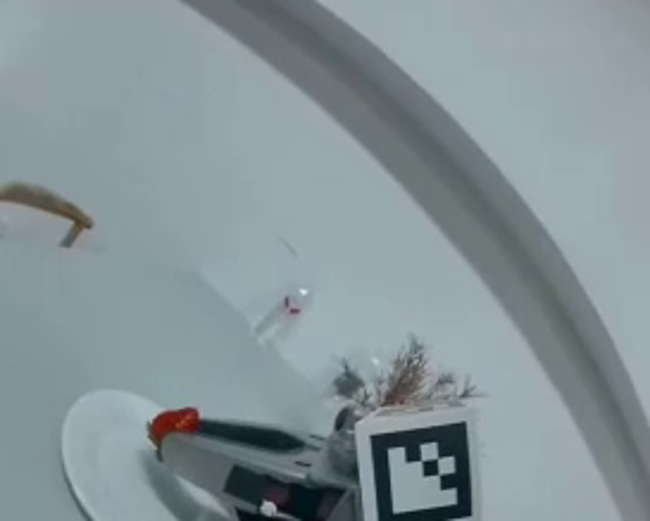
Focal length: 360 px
Could you check which is nearer to the camera, the spot at pixel (489, 139) or the plate seen at (108, 467)?

The plate seen at (108, 467), by the look of it.

Could you check which is nearer to the camera, the spot at pixel (179, 193) or the spot at pixel (60, 517)?

The spot at pixel (60, 517), by the look of it.

Could you check which is nearer to the camera, the spot at pixel (46, 469) or the spot at pixel (213, 212)?

The spot at pixel (46, 469), by the look of it.

Could you check which is nearer to the camera, the spot at pixel (567, 300) or the spot at pixel (439, 417)?

The spot at pixel (439, 417), by the look of it.

Give me the direct distance from the spot at pixel (213, 212) to the spot at pixel (60, 517).

It comes to 93 cm.

